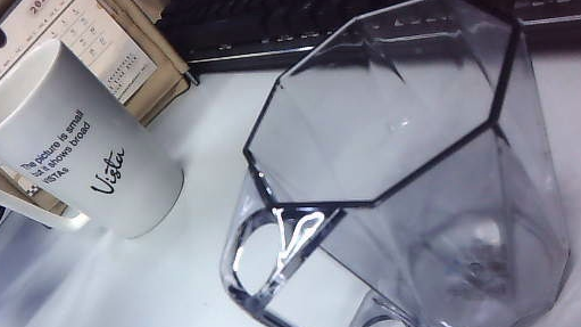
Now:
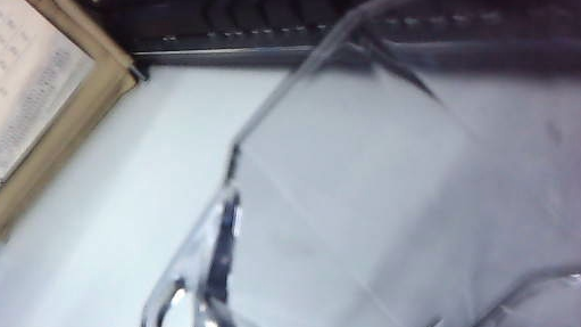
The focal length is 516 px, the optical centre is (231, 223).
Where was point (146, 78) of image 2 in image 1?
[197, 83]
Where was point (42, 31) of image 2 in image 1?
[118, 38]
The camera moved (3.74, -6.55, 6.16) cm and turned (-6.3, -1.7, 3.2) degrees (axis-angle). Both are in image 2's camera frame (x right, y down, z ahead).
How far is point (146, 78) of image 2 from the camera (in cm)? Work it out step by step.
Match in image 1: (197, 83)
Lens distortion: small
Without the rotation = (197, 83) rotated by (6.3, 1.7, -3.2) degrees = (202, 22)
Disparity in x = 202 - 146 = 56 px
Pixels from centre = 202 - 231 = -29 px
Depth = (focal length * move right - pixels from centre * move ahead) / disparity = (516 * 3.74 - (-29) * 6.16) / 56 = (1929.84 - (-178.64)) / 56 = 2108.48 / 56 = 37.7 cm
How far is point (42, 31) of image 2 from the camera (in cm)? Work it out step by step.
Match in image 1: (118, 38)
Lens distortion: small
Without the rotation = (118, 38) rotated by (6.3, 1.7, -3.2) degrees = (117, -21)
Disparity in x = 117 - 42 = 75 px
Pixels from centre = 117 - 231 = -114 px
Depth = (focal length * move right - pixels from centre * move ahead) / disparity = (516 * 3.74 - (-114) * 6.16) / 75 = (1929.84 - (-702.24)) / 75 = 2632.08 / 75 = 35.1 cm
